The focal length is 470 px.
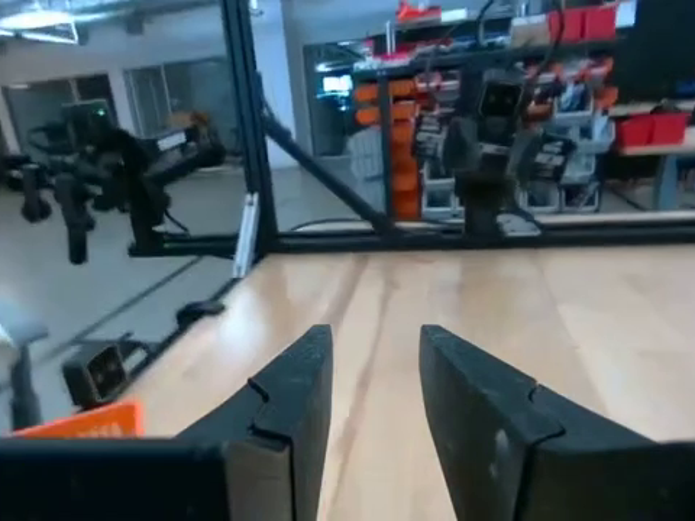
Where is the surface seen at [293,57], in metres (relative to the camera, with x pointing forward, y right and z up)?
(4.003, -0.467, 1.735)

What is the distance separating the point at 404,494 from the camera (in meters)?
0.295

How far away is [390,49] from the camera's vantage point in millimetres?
2731

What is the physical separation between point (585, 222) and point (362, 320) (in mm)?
449

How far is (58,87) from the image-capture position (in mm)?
4285

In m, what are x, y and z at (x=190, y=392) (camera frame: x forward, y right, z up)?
(0.420, -0.143, -0.121)

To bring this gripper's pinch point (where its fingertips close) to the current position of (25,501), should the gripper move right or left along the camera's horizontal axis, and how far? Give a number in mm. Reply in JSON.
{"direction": "left", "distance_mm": 32}

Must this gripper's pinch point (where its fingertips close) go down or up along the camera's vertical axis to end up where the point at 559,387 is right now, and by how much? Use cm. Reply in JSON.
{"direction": "down", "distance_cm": 8.4}

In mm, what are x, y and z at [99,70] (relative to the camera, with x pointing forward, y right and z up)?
(4278, -2315, 1774)

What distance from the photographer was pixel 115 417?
31.2cm

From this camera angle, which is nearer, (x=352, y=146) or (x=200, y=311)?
(x=200, y=311)

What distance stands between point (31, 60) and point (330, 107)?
277.8 centimetres

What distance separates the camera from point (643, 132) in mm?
2080

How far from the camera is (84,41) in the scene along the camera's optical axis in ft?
13.804

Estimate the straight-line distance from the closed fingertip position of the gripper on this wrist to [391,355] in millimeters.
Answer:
357

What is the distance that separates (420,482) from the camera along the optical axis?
0.995 ft

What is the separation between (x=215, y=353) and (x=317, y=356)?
0.430 m

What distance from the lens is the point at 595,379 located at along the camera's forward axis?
0.395 metres

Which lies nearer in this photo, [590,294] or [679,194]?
[590,294]

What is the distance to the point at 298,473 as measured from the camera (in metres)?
0.063

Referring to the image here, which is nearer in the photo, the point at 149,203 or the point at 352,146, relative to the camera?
the point at 149,203

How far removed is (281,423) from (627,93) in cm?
408.9

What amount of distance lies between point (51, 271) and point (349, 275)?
2.855 metres

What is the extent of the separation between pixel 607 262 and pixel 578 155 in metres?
1.544

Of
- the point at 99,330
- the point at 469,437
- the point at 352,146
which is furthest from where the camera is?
the point at 352,146

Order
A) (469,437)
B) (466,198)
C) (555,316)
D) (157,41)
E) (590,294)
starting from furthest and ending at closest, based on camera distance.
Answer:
(157,41), (466,198), (590,294), (555,316), (469,437)

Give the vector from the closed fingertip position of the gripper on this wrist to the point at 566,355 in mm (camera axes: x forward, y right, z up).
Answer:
(325, 193, -67)
